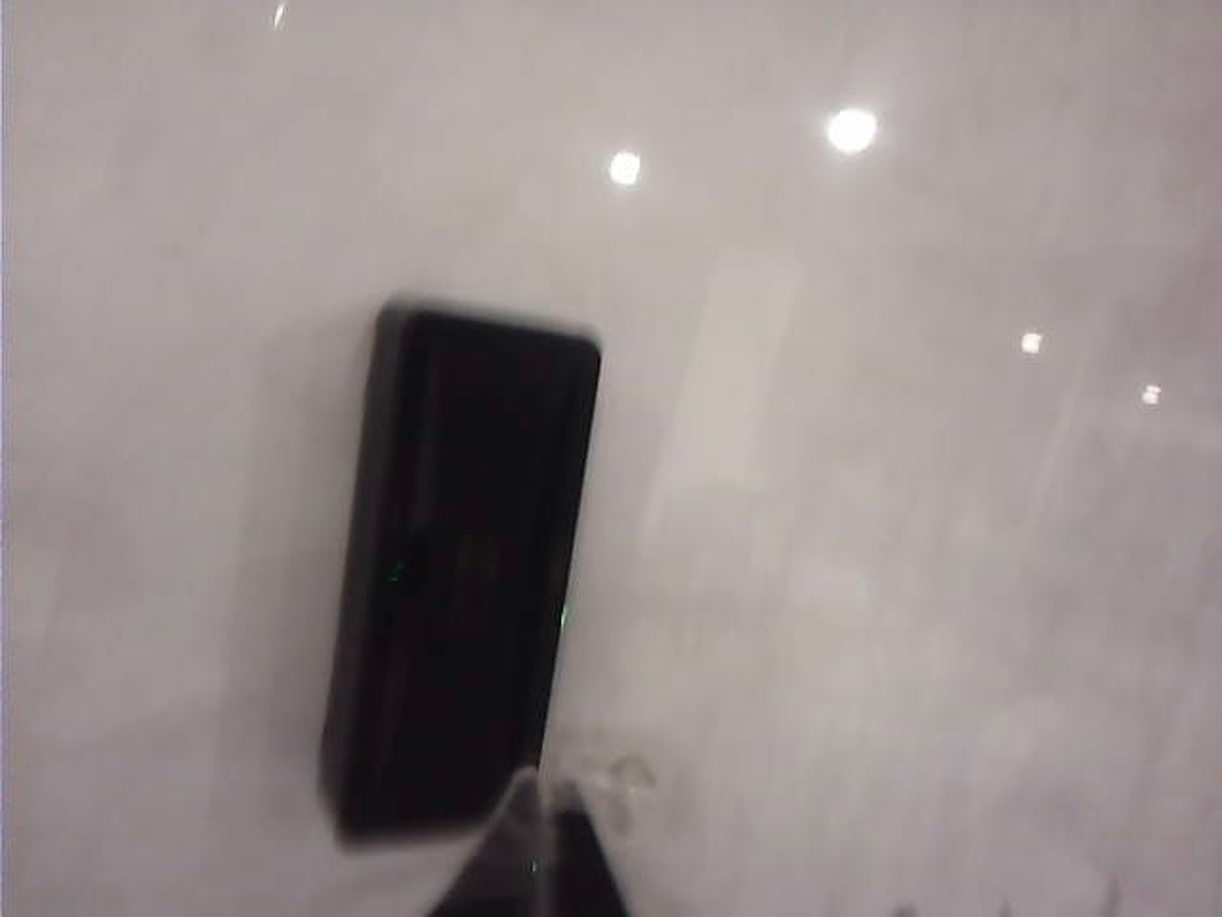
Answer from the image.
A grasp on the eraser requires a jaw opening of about 6 cm.
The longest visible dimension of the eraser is 13 cm.
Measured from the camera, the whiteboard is 30 cm away.
